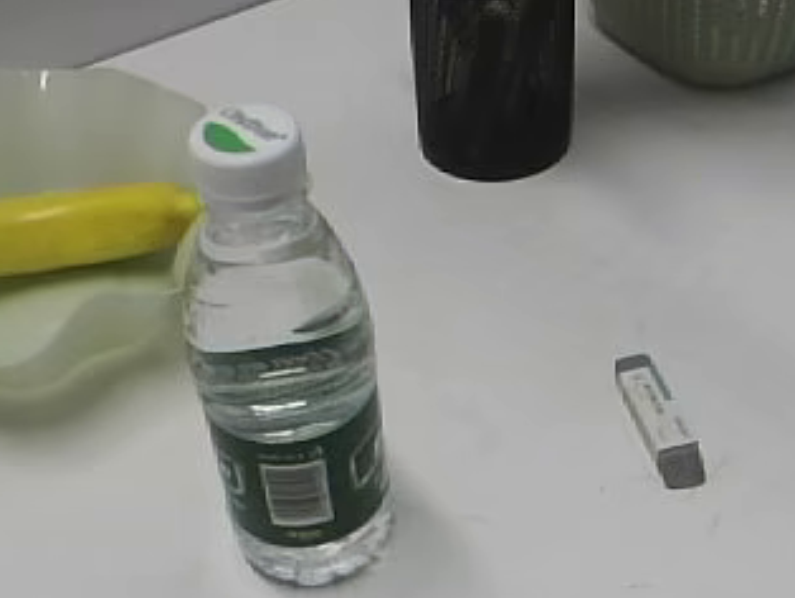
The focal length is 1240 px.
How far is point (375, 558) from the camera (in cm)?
45.2
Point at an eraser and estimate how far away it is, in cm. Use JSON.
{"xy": [646, 394], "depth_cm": 49.0}
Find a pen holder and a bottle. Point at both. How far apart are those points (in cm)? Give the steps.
Pen holder: pixel (494, 26), depth ≈ 55.7 cm
Bottle: pixel (279, 328), depth ≈ 36.5 cm
Gap across the image ≈ 17.2 cm
Depth gap = 55.7 - 36.5 = 19.2 cm
Distance = √(gap across the image² + depth gap²) = √(17.2² + 19.2²) = 25.8 cm
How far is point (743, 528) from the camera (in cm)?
45.3
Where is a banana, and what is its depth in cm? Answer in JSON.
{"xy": [26, 234], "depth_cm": 54.4}
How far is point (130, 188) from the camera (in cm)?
55.7
